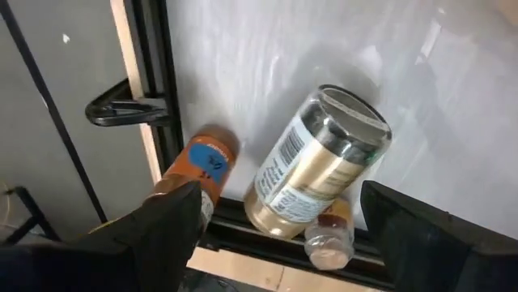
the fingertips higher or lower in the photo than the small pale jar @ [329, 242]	higher
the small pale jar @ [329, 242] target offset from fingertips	4.4 centimetres to the right, then 8.6 centimetres down, then 7.4 centimetres forward
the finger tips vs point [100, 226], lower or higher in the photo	higher
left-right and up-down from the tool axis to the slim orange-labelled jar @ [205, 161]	5.2 centimetres to the left, then 2.1 centimetres down
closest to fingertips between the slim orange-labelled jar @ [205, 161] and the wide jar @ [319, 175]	the wide jar
